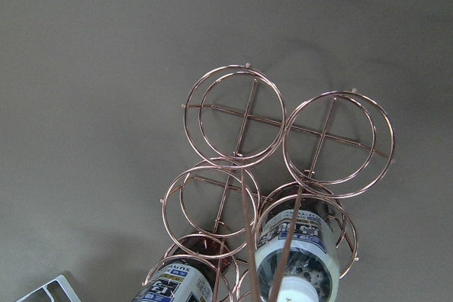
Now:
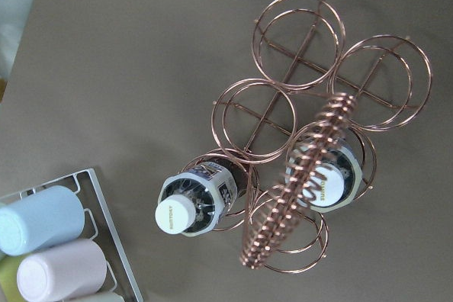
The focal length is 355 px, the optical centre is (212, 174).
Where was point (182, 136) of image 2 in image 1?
[147, 221]
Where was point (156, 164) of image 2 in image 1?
[128, 256]
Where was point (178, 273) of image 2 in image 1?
out of view
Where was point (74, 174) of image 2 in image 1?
[44, 286]
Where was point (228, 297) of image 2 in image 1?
out of view
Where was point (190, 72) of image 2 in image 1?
[139, 154]
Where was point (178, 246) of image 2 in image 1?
out of view
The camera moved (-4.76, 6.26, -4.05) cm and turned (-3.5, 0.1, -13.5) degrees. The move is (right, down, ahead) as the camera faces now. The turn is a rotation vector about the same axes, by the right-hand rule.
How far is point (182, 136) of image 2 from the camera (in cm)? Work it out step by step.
In image 1: (147, 221)
Lens distortion: small
With the camera's turn undone = (147, 221) rotated by (3.5, -0.1, 13.5) degrees = (140, 183)
Disparity in y = 183 − 136 = 47 px
Pixels from centre = 183 − 174 = 9 px
Depth = (focal length × move down − pixels from centre × move ahead) / disparity = (355 × 6.26 − 9 × (-4.05)) / 47 = (2222.3 − (-36.45)) / 47 = 2258.75 / 47 = 48.1 cm
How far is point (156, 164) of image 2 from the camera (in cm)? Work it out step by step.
In image 1: (128, 256)
Lens distortion: small
With the camera's turn undone = (128, 256) rotated by (3.5, -0.1, 13.5) degrees = (114, 212)
Disparity in y = 212 − 164 = 48 px
Pixels from centre = 212 − 174 = 38 px
Depth = (focal length × move down − pixels from centre × move ahead) / disparity = (355 × 6.26 − 38 × (-4.05)) / 48 = (2222.3 − (-153.9)) / 48 = 2376.2 / 48 = 49.5 cm
